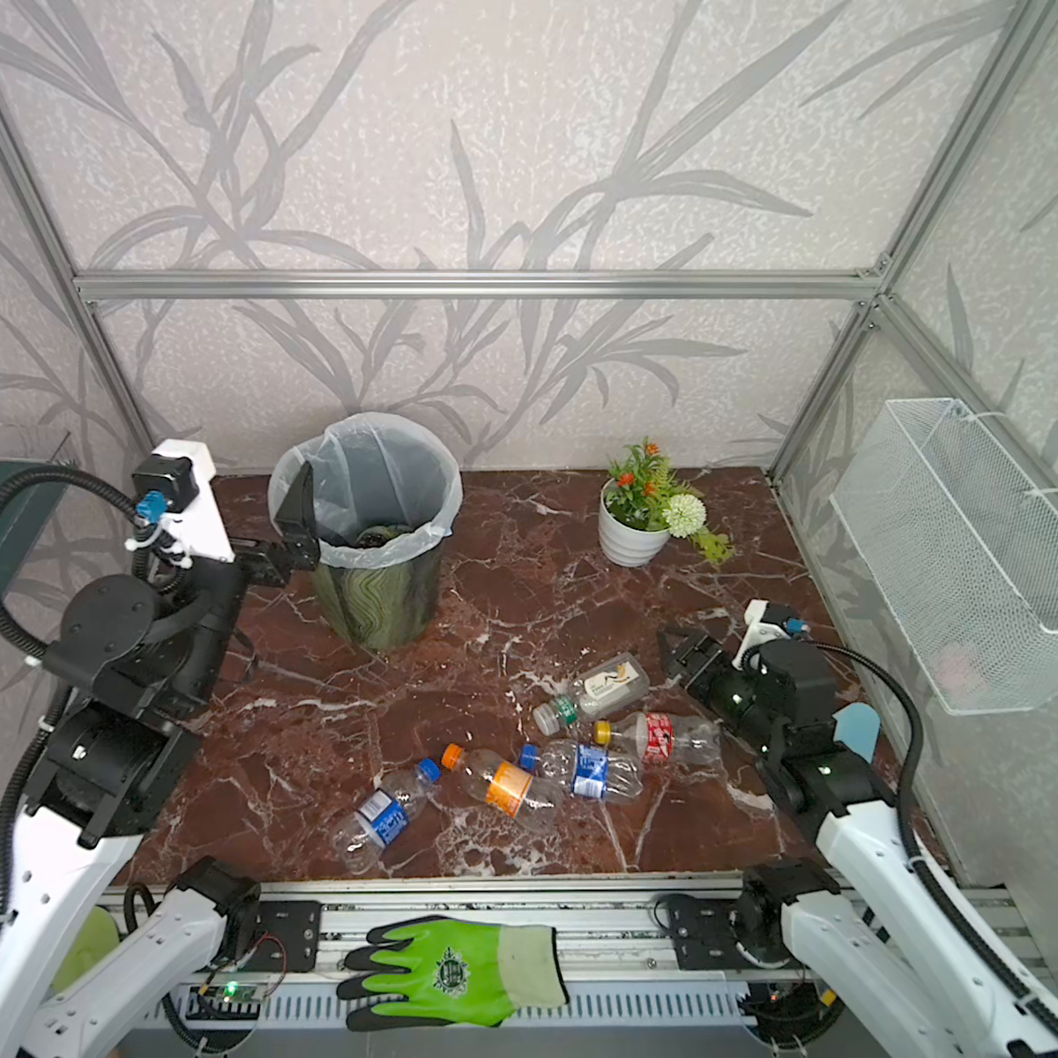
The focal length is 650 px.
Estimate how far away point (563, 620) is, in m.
1.03
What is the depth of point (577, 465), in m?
1.27
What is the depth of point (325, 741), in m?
0.90
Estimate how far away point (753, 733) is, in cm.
66.3
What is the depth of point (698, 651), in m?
0.73
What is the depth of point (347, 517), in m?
1.02
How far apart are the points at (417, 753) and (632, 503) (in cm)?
49.0
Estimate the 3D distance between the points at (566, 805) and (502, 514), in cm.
50.8
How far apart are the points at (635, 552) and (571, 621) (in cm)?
15.1
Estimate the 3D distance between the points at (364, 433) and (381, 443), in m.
0.03
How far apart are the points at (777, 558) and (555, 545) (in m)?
0.38
